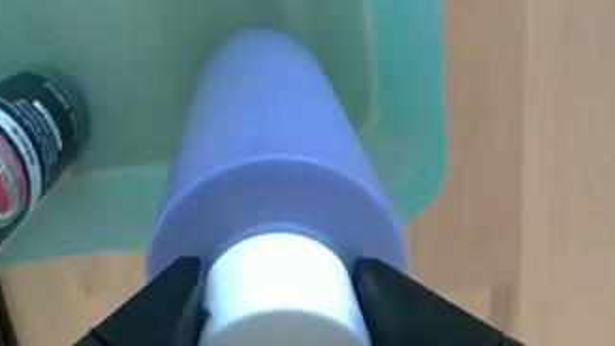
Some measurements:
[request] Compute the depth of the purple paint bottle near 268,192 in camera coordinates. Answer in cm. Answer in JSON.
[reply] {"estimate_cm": 10.5}
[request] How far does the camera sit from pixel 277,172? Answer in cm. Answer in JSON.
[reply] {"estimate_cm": 10.5}
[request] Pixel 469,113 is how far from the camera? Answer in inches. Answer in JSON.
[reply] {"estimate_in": 10.4}
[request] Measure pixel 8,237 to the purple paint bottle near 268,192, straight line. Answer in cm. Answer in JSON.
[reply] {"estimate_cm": 9.7}
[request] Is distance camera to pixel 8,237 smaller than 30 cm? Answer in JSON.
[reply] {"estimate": true}
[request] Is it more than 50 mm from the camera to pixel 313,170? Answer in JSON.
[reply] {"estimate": true}
